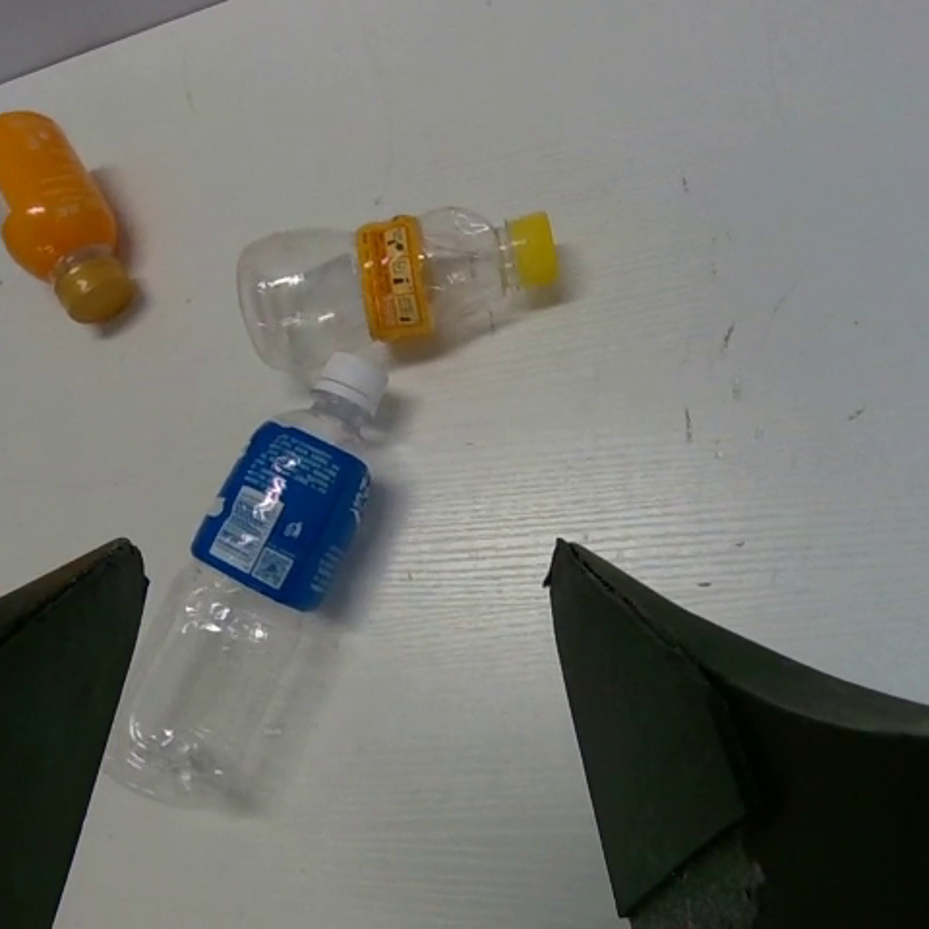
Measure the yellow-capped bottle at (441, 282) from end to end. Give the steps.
Actual span ~ 14.4 cm
Edge pixels: (243, 312), (557, 265)
Apparent span = sqrt((557 - 243)**2 + (312 - 265)**2) = 317 px
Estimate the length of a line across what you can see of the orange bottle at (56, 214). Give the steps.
Actual span ~ 6.1 cm
Edge pixels: (7, 244), (98, 190)
Apparent span = sqrt((98 - 7)**2 + (244 - 190)**2) = 106 px
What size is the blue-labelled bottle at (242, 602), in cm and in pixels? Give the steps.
Actual span ~ 23.2 cm
Edge pixels: (164, 798), (343, 354)
Apparent span = sqrt((343 - 164)**2 + (798 - 354)**2) = 479 px
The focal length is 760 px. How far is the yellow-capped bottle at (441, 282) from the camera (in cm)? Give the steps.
Depth = focal length * actual span / apparent span = 760 * 14.4 / 317 = 34.5 cm
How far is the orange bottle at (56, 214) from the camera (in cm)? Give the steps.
Depth = focal length * actual span / apparent span = 760 * 6.1 / 106 = 43.7 cm
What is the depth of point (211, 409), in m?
0.414
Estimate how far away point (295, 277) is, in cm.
35.7
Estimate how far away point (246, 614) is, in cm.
37.7
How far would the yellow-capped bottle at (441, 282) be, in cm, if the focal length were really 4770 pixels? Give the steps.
Depth = focal length * actual span / apparent span = 4770 * 14.4 / 317 = 216.7 cm
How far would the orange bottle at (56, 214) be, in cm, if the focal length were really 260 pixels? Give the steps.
Depth = focal length * actual span / apparent span = 260 * 6.1 / 106 = 15.0 cm
